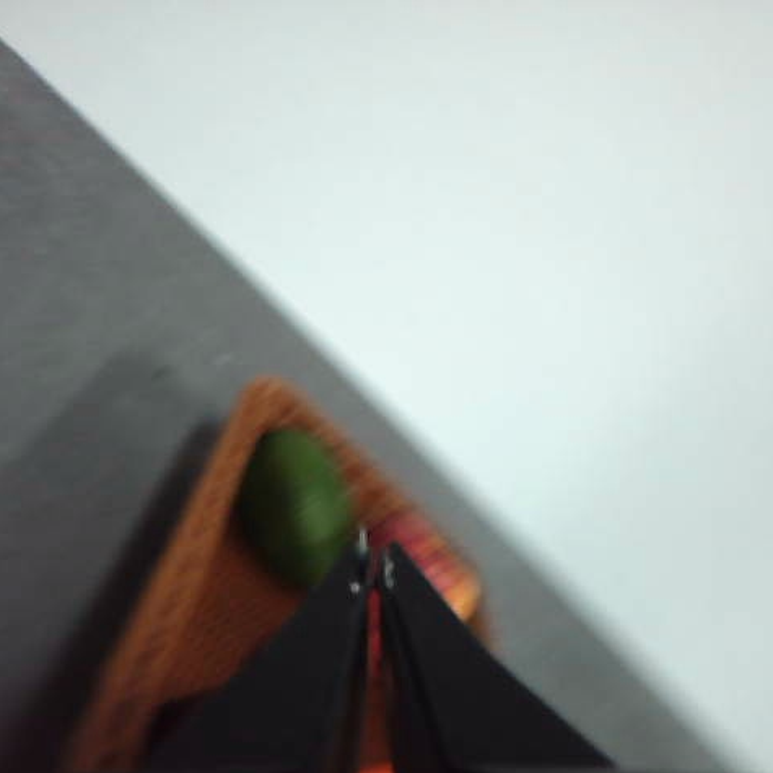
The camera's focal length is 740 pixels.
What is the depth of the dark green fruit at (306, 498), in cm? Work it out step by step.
Actual size ≈ 5.8 cm
Endpoints: (249, 537), (339, 476)
Size in pixels = √((339 - 249)² + (537 - 476)²) = 109 px
Distance from the camera = focal length · actual size / size in pixels = 740 · 5.8 / 109 = 39.4 cm
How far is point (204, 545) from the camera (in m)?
0.280
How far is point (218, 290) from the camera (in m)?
0.582
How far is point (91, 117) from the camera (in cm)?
66.0
